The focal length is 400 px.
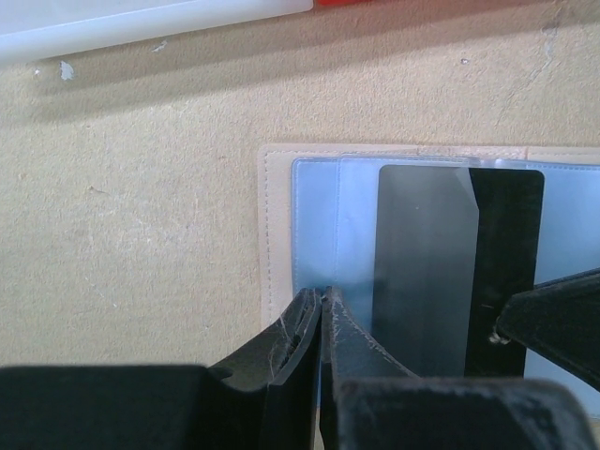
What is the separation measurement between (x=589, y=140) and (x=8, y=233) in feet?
0.751

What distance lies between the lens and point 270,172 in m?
0.157

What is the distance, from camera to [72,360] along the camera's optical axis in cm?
16.5

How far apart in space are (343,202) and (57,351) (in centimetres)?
12.5

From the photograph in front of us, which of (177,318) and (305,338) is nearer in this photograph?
(305,338)

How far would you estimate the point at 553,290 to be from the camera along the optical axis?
0.381 ft

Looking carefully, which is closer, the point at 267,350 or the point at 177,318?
the point at 267,350

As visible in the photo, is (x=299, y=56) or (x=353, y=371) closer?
(x=353, y=371)

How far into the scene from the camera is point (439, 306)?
0.486ft

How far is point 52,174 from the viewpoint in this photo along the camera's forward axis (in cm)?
16.4

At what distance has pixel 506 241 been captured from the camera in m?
0.147

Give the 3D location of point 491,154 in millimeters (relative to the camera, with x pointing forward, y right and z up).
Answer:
(150, 75, 28)

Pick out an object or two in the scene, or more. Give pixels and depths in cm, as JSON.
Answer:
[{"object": "card holder", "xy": [595, 201], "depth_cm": 14.4}, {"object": "dark credit card", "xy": [458, 263], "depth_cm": 14.7}]

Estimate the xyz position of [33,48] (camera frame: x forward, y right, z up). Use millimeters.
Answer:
(132, -81, 54)

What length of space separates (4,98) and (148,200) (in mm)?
66

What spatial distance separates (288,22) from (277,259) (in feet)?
0.299

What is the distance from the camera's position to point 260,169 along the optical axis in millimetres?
158

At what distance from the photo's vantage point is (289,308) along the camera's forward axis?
11.9cm
